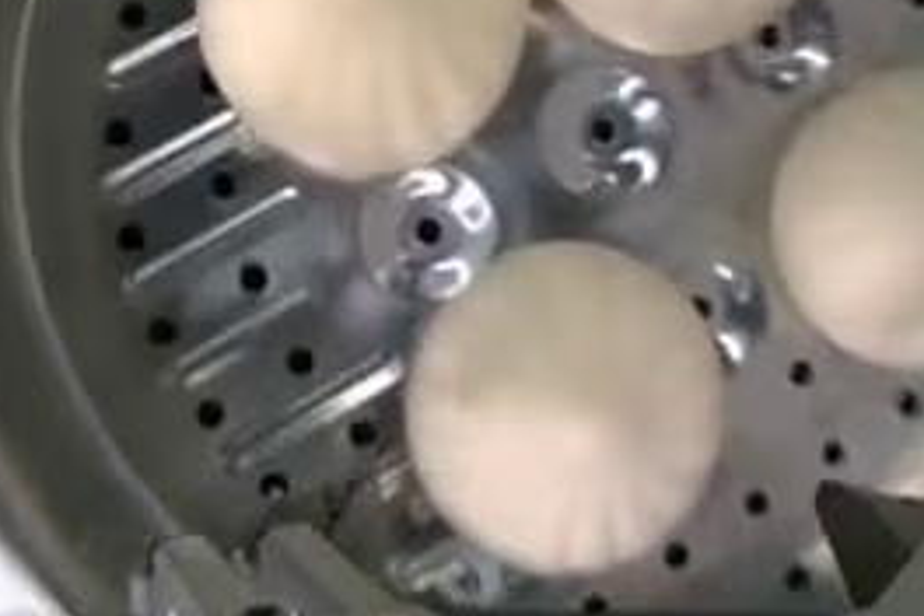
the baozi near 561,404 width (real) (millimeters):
73
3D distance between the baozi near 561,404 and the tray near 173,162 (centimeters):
10.9
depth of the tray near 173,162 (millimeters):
276
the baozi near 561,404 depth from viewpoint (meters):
0.254
